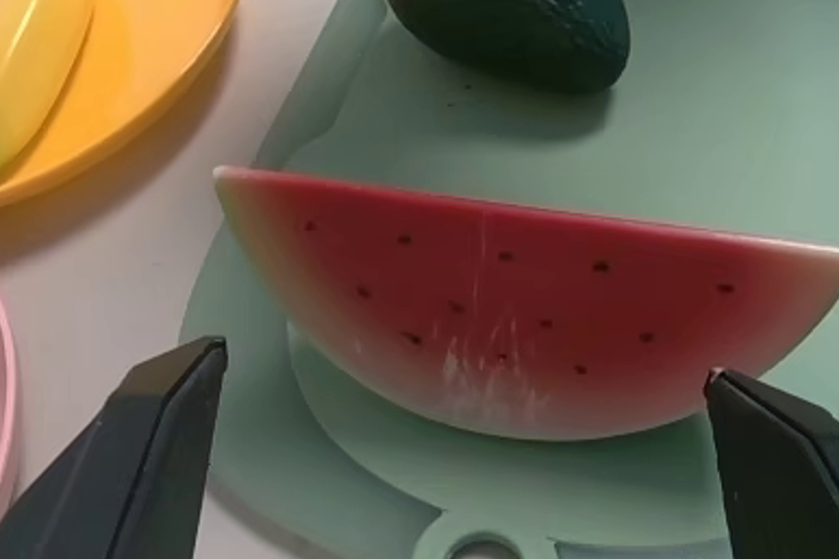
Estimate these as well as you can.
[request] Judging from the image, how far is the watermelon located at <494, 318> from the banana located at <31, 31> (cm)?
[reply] 22.3
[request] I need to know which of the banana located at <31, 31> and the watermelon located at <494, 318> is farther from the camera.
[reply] banana
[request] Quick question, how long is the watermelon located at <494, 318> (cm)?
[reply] 11.1
